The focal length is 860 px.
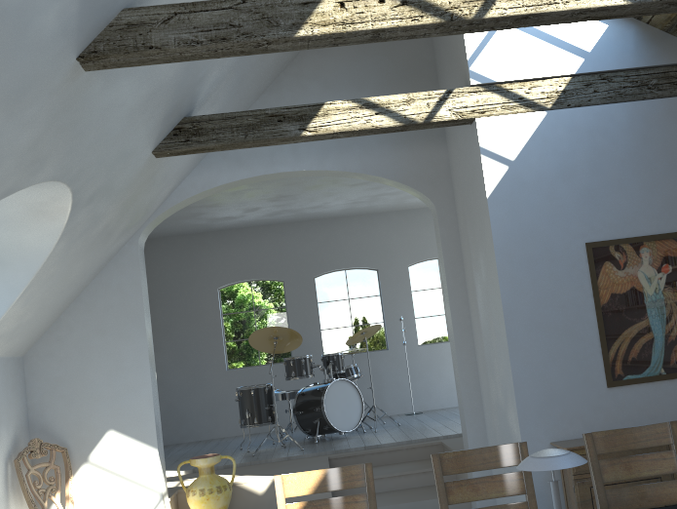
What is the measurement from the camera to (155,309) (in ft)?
40.9

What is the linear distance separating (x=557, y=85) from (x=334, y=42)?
254cm

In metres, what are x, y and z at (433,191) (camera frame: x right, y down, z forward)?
(0.83, -0.55, 7.51)

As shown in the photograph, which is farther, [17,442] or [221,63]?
[17,442]

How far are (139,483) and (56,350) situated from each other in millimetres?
1296

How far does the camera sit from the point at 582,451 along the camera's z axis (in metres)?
5.71

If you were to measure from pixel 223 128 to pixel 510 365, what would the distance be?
8.73 ft

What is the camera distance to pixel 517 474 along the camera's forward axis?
160 inches

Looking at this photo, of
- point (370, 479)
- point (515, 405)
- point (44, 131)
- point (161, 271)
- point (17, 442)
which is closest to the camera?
point (370, 479)

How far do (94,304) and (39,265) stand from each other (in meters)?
1.36

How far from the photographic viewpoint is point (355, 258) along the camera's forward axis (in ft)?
41.4

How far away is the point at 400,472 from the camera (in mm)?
8199

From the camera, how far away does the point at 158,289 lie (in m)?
12.5

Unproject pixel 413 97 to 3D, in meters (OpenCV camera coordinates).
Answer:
(0.55, -1.14, 6.31)

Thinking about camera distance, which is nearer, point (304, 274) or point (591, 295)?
point (591, 295)

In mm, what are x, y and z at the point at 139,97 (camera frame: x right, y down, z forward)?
(-1203, -947, 5283)

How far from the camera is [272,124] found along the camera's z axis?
6.26 meters

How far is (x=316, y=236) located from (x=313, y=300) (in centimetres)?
94

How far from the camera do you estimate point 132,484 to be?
7.17m

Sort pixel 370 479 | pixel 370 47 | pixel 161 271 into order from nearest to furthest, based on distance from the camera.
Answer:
pixel 370 479 → pixel 370 47 → pixel 161 271

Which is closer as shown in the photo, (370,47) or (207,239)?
(370,47)

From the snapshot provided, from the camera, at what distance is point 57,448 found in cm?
707

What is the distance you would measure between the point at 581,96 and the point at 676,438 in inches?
120
